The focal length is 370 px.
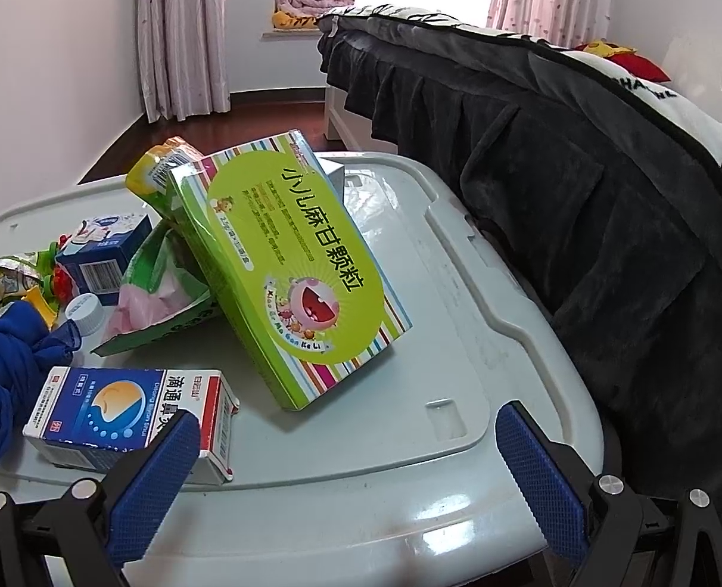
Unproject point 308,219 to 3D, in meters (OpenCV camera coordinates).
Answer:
(-0.029, -0.041, 0.200)

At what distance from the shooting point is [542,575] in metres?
0.293

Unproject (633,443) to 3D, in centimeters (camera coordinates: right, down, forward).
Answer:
(20.9, 11.0, 20.4)

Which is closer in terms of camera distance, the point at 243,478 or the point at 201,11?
the point at 243,478

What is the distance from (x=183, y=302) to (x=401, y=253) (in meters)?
0.187

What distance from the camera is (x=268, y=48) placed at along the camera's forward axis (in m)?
1.669

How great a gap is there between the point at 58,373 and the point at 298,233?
0.542ft

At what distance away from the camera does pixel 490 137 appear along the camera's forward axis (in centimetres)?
32.3

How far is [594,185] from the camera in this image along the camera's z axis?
23.2 cm

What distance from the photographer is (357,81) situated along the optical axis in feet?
2.360

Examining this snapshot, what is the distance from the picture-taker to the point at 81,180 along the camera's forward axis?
3.256ft

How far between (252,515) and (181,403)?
65mm

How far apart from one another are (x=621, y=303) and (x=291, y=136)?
0.807 feet

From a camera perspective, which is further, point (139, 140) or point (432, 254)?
point (139, 140)

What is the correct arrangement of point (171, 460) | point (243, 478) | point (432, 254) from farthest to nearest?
1. point (432, 254)
2. point (243, 478)
3. point (171, 460)

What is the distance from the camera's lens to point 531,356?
23.5 centimetres

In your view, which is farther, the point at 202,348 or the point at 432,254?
the point at 432,254

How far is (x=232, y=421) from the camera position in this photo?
18.5 centimetres

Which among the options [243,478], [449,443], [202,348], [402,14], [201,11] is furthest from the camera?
[201,11]

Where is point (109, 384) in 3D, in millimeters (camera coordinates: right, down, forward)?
(-132, 46, 156)

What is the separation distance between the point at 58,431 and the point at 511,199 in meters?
0.399

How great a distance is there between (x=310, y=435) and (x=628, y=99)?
0.304 meters

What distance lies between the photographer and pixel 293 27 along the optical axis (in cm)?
161.3
